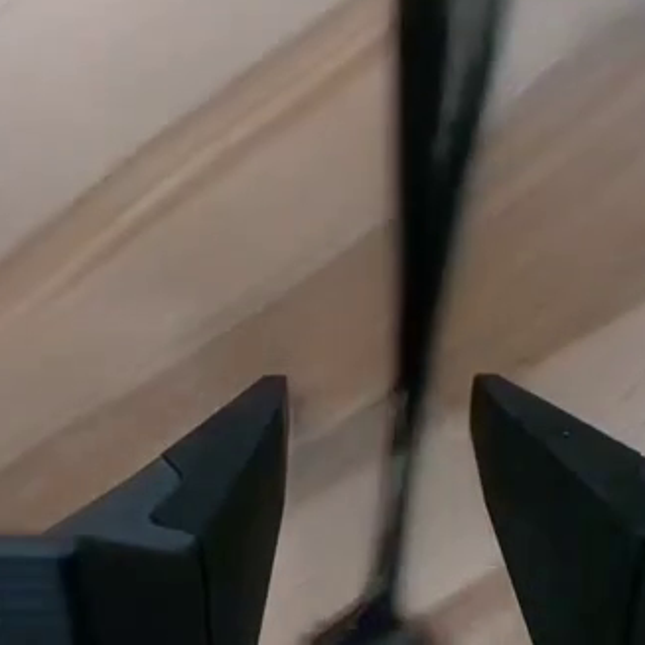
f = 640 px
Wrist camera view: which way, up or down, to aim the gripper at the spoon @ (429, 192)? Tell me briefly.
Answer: Looks like up.
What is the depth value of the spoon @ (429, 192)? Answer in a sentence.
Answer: That's 10.5 centimeters.
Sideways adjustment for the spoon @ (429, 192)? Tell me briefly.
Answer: 0.6 centimeters right, more or less.
